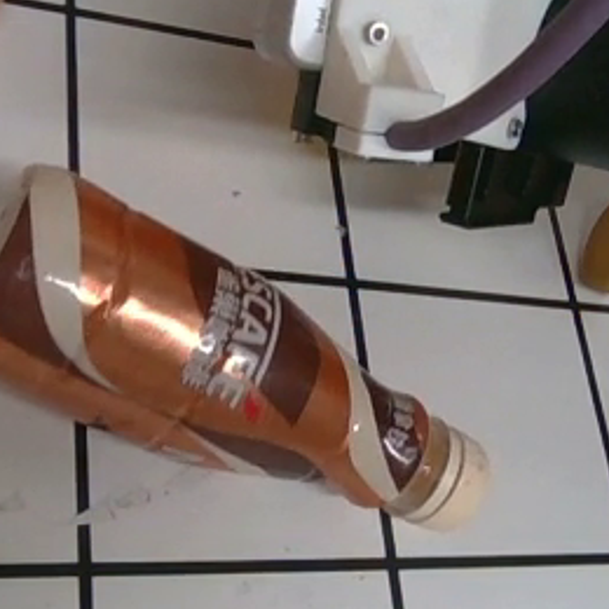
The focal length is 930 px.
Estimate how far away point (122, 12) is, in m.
0.34
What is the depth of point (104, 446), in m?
0.28
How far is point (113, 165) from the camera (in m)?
0.32
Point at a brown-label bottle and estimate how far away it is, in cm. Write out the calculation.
Location: (195, 357)
Opposite edges: (180, 458), (276, 286)
Size in the image = sqrt((276 - 180)^2 + (458 - 286)^2) = 197 px
Physical size ≈ 5.4 cm
Distance from the camera = focal length * physical size / size in the image = 930 * 5.4 / 197 = 25.5 cm
